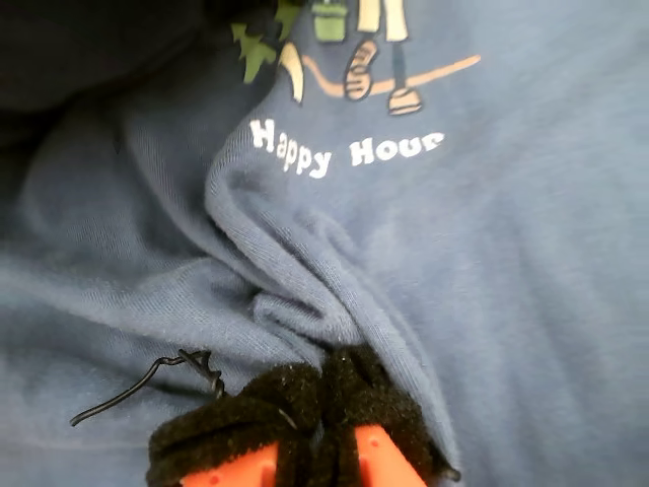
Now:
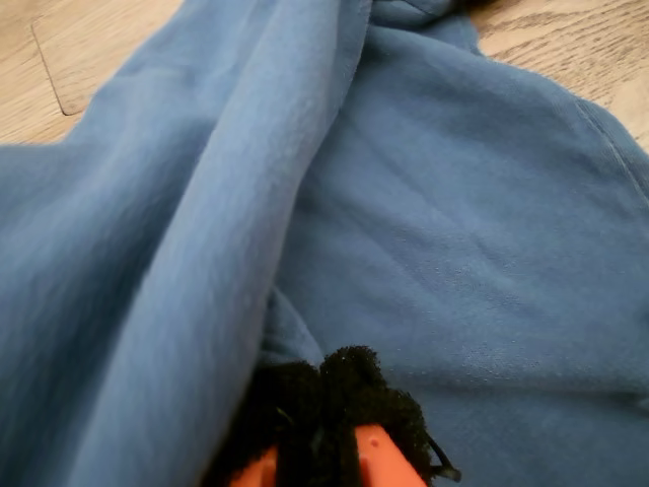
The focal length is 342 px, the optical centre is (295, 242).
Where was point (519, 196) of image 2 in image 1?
out of view
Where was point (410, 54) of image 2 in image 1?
out of view
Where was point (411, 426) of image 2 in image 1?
on the gripper
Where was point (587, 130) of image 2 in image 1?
out of view
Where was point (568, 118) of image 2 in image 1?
out of view
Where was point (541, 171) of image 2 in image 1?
out of view
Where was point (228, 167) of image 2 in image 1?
out of view
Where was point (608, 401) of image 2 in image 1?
out of view
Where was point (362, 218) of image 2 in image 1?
out of view
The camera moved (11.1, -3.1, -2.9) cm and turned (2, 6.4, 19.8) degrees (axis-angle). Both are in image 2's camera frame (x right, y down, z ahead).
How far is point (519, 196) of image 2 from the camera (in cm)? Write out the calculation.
In image 1: out of view, so can't triangulate
Depth by eye ≈ 11.6 cm
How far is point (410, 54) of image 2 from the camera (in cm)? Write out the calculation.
In image 1: out of view, so can't triangulate
Depth by eye ≈ 13.3 cm
